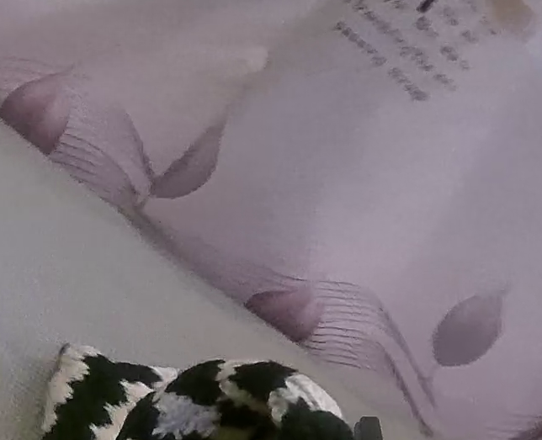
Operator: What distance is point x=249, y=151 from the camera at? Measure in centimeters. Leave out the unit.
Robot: 43.8
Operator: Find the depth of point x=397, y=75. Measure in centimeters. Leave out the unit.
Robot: 39.7
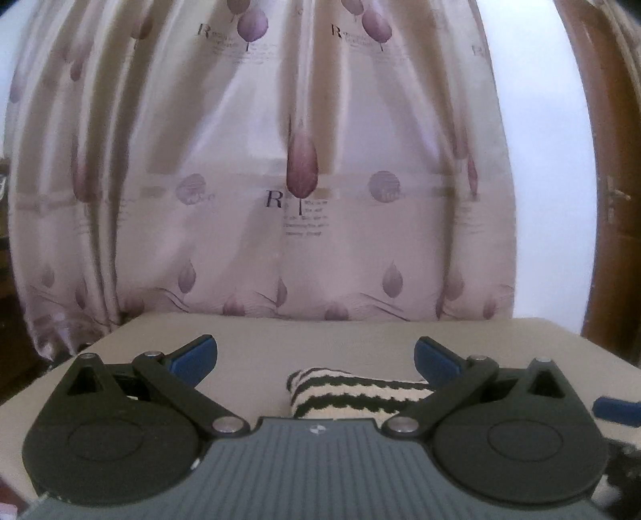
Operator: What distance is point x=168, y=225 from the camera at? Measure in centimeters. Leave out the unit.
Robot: 66.7
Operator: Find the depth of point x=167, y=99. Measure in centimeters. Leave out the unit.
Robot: 58.4
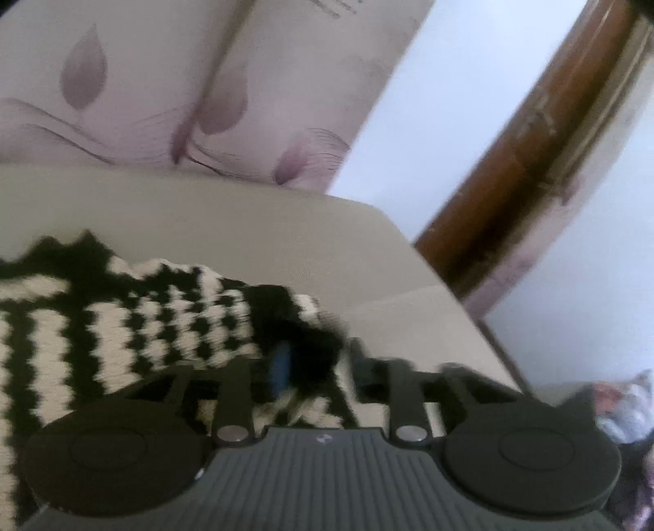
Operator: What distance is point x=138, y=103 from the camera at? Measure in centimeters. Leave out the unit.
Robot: 23.9
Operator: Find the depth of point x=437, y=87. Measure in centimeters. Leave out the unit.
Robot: 41.1
